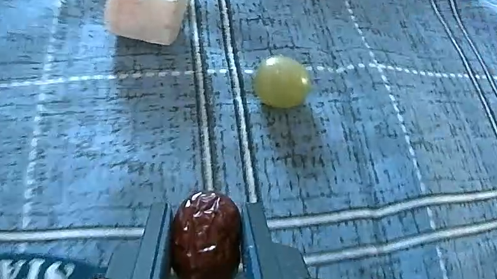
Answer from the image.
Suppose the pale block at column 147, row 5 stays put and the green grape at column 281, row 81 is blown toward it. Would the green grape at column 281, row 81 drift to the right in the photo?
Answer: no
If one sentence says the pale block at column 147, row 5 is not left of centre and another says the pale block at column 147, row 5 is not right of centre, which sentence is correct, the second or the first?
Answer: the second
If rows were numbered upward starting from the bottom edge, which of the wrinkled red date or the green grape at column 281, row 81 would be in a lower-numbered row?
Answer: the wrinkled red date
